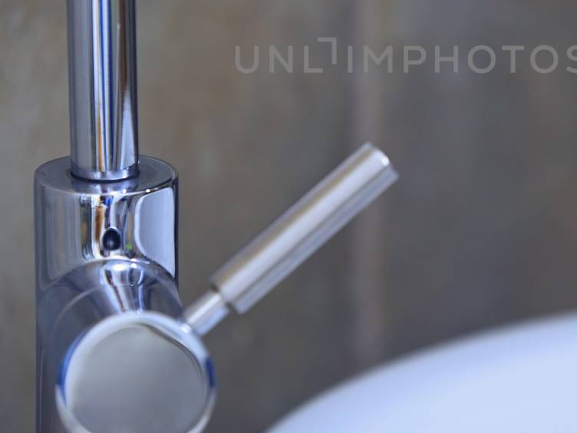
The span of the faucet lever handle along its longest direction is 8cm.
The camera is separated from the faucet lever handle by 59cm.
